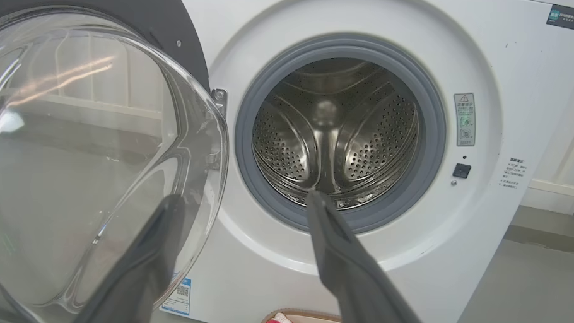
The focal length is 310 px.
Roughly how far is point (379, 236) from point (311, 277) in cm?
14.9

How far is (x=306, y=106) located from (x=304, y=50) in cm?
39.7

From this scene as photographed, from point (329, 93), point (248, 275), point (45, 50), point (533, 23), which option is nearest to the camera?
point (45, 50)

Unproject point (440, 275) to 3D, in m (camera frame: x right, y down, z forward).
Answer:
(0.273, 0.205, 0.574)

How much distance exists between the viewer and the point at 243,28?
474 mm

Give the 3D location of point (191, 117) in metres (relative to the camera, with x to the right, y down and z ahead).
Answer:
(-0.110, -0.050, 0.349)

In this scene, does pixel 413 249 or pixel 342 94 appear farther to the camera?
pixel 342 94

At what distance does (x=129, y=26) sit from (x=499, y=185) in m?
0.563

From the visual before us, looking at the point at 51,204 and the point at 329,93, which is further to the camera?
the point at 329,93

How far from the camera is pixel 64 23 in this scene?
0.222 m

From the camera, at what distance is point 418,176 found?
53.8 centimetres

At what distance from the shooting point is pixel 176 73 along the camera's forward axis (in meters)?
0.319

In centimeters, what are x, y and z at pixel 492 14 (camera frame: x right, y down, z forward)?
(27.4, -19.7, 44.6)

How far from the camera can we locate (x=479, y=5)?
44.3cm

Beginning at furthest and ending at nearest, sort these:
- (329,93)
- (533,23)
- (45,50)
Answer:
(329,93)
(533,23)
(45,50)

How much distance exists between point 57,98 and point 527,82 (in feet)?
1.886

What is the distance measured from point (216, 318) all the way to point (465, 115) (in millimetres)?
625

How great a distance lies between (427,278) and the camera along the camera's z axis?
1.895ft

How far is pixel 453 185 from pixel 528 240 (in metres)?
1.196

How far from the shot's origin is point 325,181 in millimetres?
945

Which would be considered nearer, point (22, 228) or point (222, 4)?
point (22, 228)

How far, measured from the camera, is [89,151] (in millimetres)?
258

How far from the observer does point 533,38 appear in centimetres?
45.0
